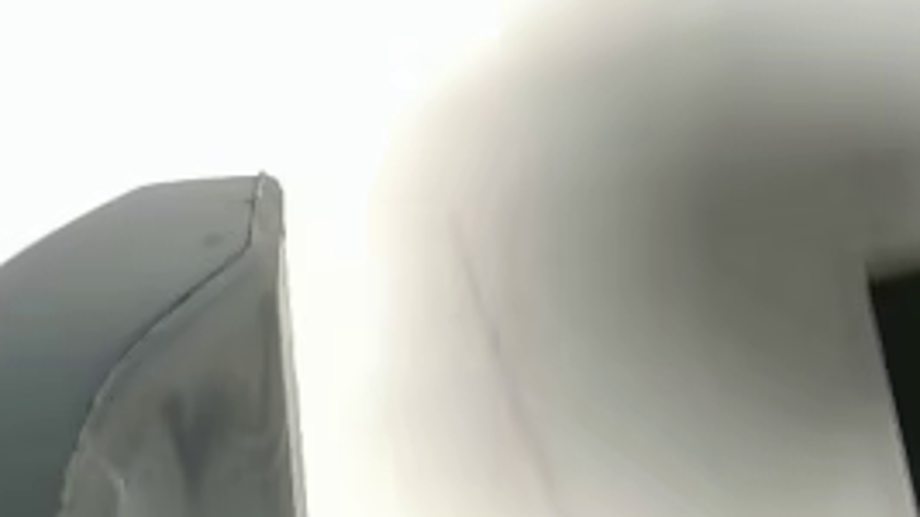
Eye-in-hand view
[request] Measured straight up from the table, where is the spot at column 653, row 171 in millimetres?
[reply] 0 millimetres
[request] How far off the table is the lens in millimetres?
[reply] 275 millimetres
